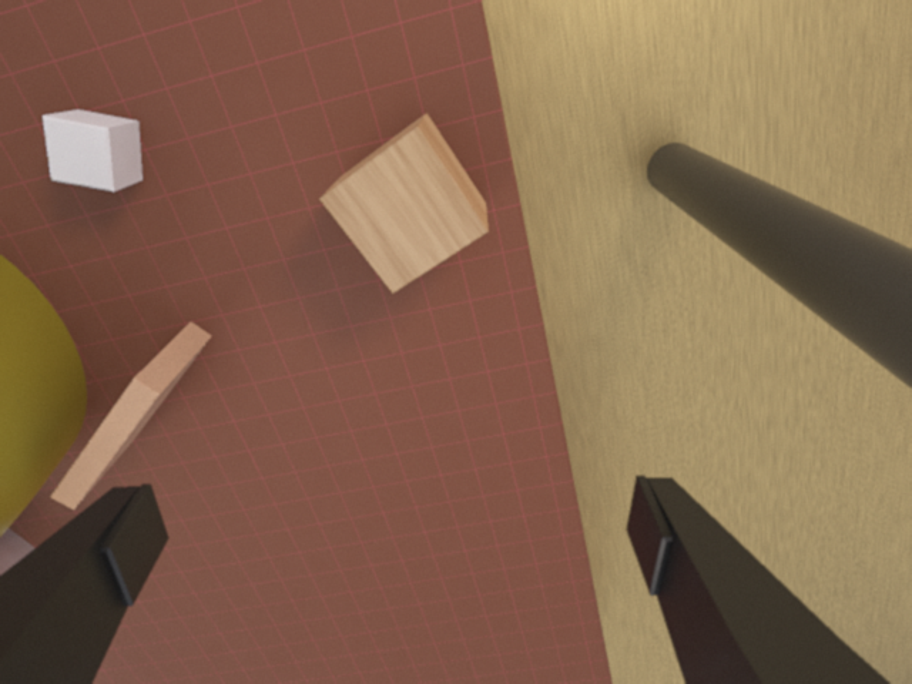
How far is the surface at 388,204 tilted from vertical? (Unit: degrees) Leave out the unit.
90

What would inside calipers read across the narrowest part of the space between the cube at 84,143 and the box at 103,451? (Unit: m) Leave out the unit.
0.09

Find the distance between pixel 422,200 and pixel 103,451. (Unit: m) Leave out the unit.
0.23

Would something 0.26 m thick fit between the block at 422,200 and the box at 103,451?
no

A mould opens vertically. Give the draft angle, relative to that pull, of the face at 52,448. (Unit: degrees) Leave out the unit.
5

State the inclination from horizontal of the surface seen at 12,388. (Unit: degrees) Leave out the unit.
87

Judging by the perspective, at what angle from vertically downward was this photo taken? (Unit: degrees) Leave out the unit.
27

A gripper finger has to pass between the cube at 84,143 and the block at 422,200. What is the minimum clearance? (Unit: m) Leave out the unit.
0.11

